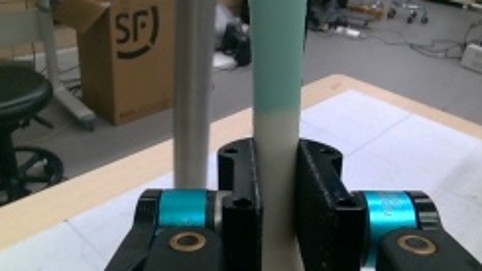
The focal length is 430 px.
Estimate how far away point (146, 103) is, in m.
1.963
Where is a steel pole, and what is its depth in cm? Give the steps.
Location: (197, 46)
Endpoints: (174, 53), (213, 54)
Size in pixels = sqrt((213 - 174)^2 + (54 - 53)^2) = 39 px
Real size ≈ 1.8 cm
Distance = focal length * real size / size in pixels = 430 * 1.8 / 39 = 19.8 cm
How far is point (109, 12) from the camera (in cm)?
163.1
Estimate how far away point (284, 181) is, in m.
0.096
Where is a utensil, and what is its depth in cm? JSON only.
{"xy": [280, 28], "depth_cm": 8.6}
